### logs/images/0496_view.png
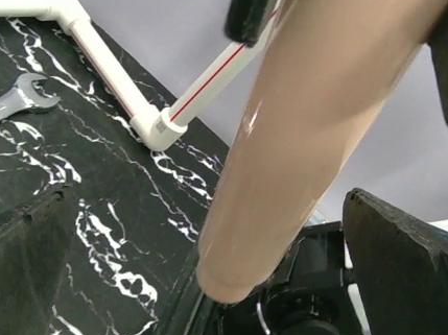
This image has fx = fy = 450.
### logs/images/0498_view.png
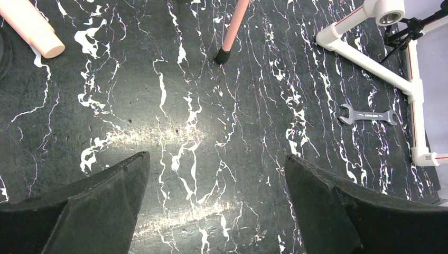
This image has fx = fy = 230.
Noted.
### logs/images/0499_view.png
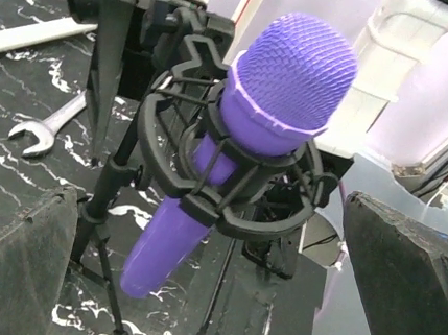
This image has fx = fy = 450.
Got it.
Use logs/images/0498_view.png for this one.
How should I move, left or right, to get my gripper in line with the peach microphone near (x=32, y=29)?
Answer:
left
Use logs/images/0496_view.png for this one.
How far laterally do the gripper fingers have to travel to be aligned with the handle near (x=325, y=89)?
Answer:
right 27 millimeters
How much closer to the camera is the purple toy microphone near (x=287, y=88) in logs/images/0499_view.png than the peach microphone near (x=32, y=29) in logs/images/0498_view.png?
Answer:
72 millimeters
